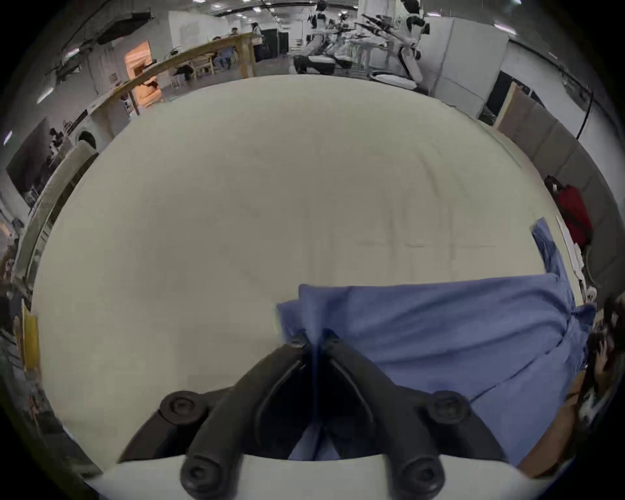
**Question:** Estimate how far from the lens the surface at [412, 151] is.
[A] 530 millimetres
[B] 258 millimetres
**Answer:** B

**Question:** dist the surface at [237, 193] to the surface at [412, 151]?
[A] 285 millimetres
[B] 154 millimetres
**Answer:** A

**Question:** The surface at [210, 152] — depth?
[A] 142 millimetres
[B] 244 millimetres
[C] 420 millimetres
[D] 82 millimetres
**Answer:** B

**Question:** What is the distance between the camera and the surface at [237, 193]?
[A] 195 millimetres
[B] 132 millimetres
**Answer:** A

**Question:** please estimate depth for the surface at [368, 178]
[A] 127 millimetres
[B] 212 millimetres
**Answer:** B

